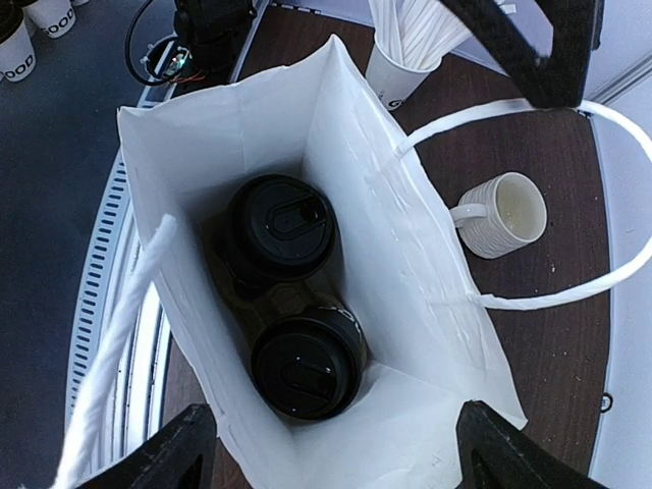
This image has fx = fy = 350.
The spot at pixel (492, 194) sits 14.7 in from the camera.
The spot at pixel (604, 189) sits 21.5 in from the camera.
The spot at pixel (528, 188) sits 15.6 in from the camera.
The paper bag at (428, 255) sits 6.5 in from the camera.
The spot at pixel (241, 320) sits 13.7 in from the camera.
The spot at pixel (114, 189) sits 14.5 in from the camera.
